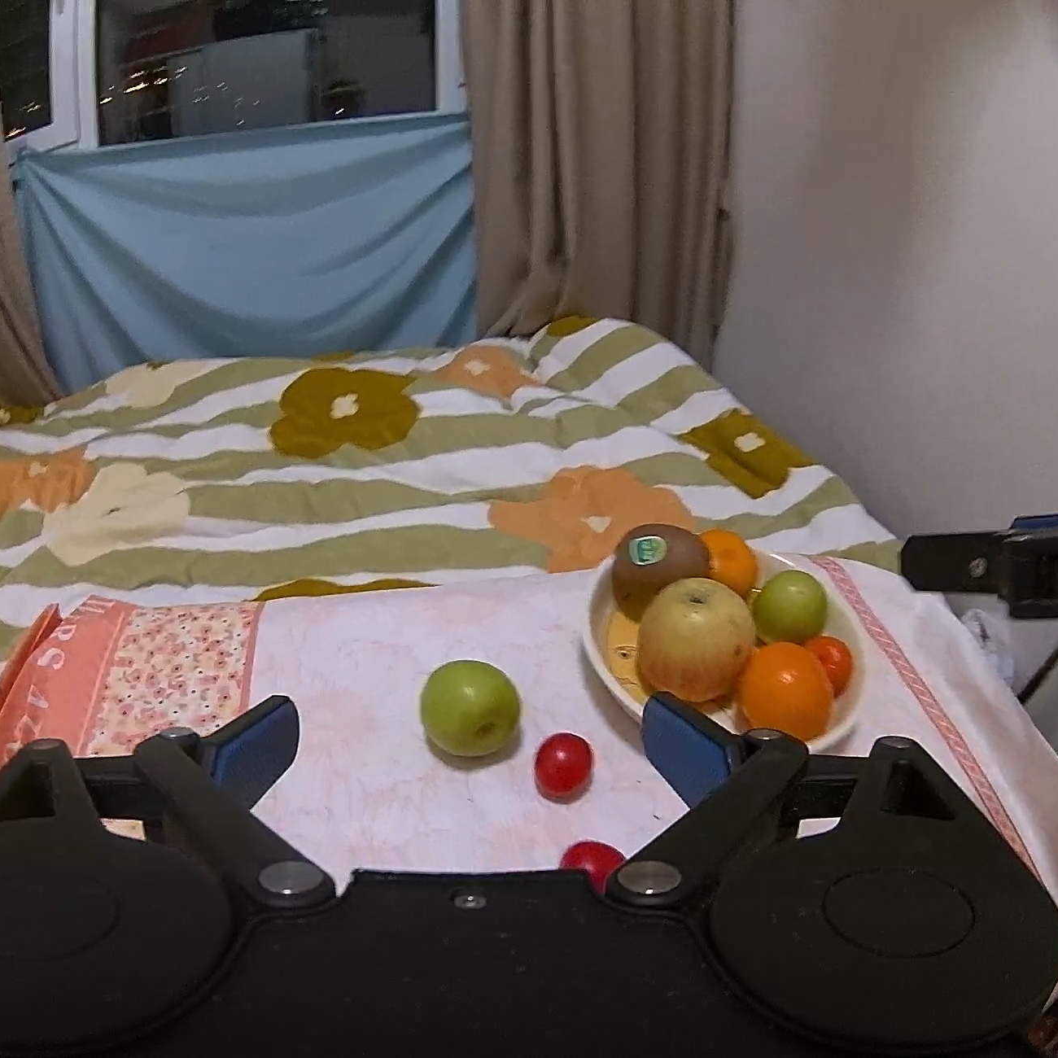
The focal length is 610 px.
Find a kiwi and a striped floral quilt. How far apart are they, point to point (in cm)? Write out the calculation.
Kiwi: pixel (660, 558), depth ≈ 37.0 cm
Striped floral quilt: pixel (334, 473), depth ≈ 88.5 cm
Gap in the image plane ≈ 34.8 cm
Depth gap = 88.5 − 37.0 = 51.5 cm
Distance = √(gap in the image plane² + depth gap²) = √(34.8² + 51.5²) = 62.2 cm
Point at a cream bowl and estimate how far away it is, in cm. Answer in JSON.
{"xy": [854, 708], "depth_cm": 30.4}
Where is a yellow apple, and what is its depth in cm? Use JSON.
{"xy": [697, 640], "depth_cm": 31.8}
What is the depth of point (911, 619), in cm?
39.7
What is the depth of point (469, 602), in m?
0.43
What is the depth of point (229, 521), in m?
0.80
